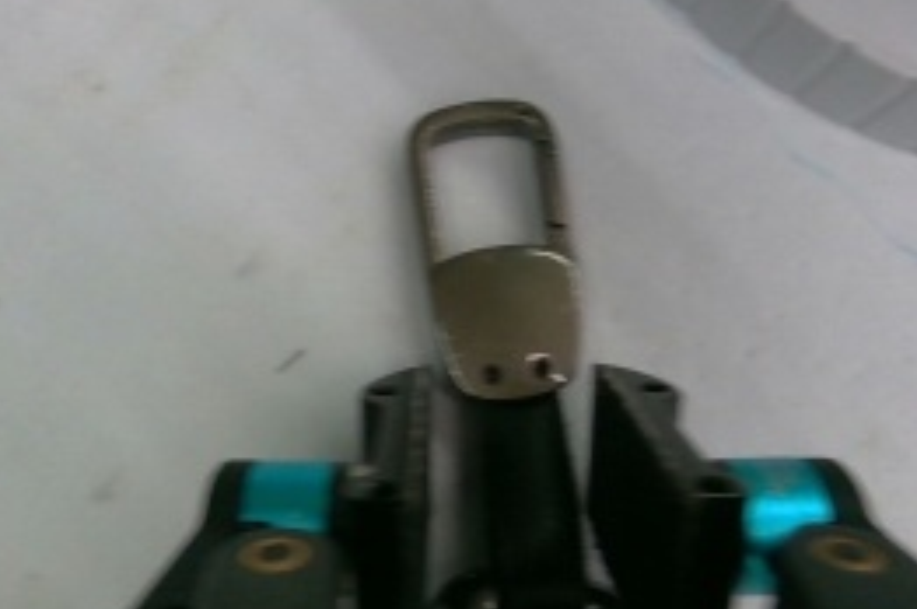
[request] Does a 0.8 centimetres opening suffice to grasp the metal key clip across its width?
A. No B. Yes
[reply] A
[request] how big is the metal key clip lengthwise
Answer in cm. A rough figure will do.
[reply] 4 centimetres
